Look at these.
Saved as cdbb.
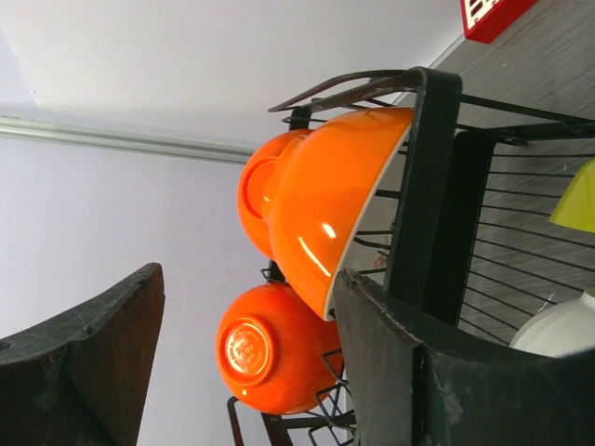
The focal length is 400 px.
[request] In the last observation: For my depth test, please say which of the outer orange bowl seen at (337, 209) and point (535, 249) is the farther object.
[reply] point (535, 249)
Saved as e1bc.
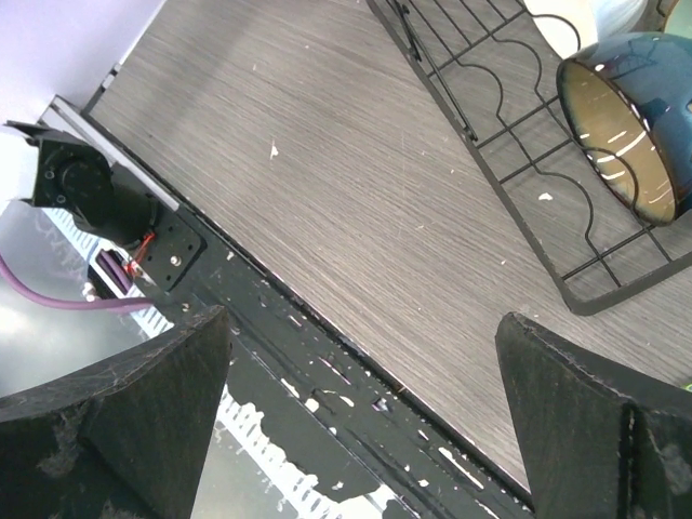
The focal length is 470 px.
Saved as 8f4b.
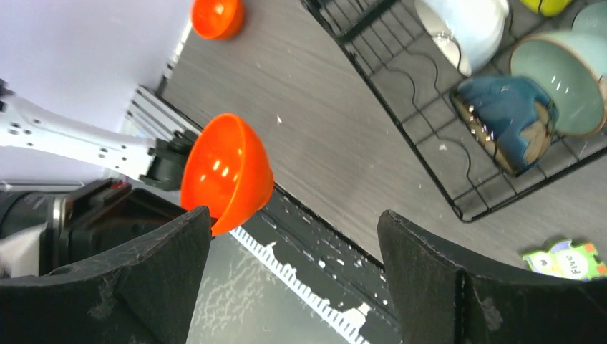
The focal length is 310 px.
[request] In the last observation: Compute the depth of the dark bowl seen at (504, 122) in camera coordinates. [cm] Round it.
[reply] around 30 cm
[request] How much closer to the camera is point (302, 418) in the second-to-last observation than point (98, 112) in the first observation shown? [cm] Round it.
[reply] 31 cm
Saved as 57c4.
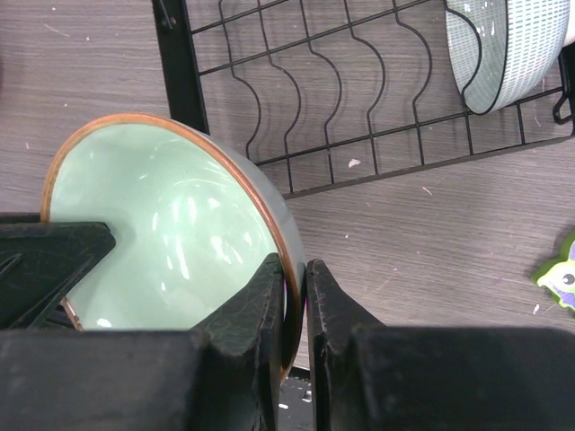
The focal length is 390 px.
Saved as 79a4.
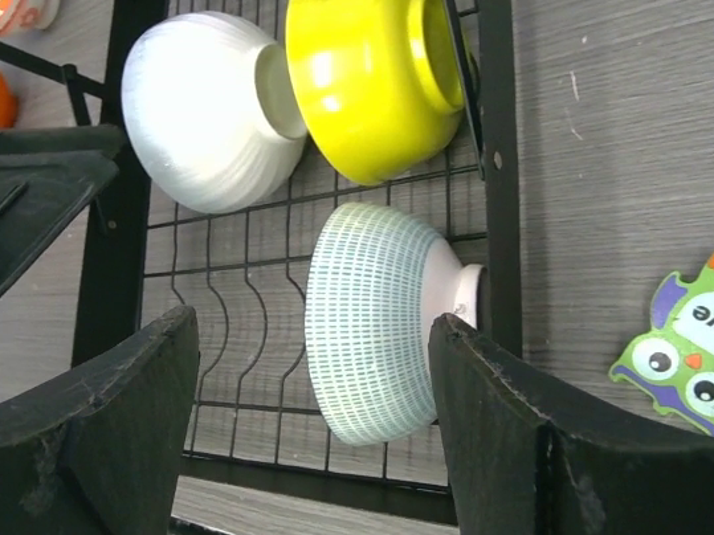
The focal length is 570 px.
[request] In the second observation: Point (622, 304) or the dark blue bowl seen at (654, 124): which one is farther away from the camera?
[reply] point (622, 304)
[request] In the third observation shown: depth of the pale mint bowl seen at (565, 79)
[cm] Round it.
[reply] around 33 cm
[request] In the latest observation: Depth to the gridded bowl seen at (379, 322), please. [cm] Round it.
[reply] around 23 cm
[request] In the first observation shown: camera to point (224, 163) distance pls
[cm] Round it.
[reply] around 86 cm
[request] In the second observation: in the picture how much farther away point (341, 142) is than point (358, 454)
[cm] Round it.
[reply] around 9 cm
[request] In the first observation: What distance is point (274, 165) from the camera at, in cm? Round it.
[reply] around 28 cm
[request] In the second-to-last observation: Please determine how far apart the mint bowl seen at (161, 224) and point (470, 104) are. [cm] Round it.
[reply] around 23 cm
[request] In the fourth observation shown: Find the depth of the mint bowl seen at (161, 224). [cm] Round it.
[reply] around 18 cm
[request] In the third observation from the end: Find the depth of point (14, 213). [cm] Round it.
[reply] around 20 cm
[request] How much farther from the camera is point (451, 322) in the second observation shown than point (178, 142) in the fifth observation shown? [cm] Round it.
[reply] 8 cm
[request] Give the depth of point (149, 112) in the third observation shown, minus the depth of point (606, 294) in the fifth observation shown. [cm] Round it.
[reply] 46 cm
